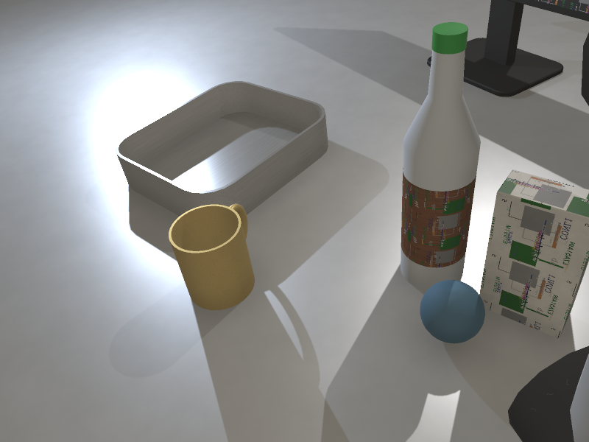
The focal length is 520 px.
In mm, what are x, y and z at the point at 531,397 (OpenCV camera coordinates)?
(128, 95, 281)

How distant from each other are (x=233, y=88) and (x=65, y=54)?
0.655 m

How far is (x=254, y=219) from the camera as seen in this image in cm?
76.4

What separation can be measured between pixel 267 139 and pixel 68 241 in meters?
0.369

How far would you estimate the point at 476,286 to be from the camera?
62.0 centimetres

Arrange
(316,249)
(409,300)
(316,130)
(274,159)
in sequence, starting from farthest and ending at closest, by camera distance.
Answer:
(316,130), (274,159), (316,249), (409,300)

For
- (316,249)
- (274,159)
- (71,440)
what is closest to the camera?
(71,440)

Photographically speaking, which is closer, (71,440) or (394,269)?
(71,440)

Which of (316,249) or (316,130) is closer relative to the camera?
(316,249)

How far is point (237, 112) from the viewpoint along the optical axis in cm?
101.4

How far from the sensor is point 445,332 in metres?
0.530

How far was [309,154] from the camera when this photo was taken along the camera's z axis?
83.9 cm

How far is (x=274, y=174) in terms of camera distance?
0.789 metres

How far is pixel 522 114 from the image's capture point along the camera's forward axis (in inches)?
35.27

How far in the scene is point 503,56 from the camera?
101.4 cm

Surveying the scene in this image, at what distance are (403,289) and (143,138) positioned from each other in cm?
51.9

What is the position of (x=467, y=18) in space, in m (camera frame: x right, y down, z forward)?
(0.414, -0.485, 1.246)

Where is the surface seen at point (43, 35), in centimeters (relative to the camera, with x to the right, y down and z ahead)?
(-73.1, -54.0, 151.5)

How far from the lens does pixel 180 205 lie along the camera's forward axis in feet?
2.509

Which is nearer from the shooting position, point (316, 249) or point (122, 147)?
point (316, 249)

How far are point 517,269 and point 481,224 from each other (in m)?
0.177

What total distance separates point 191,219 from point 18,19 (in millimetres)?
1431

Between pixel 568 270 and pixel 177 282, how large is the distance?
0.457m
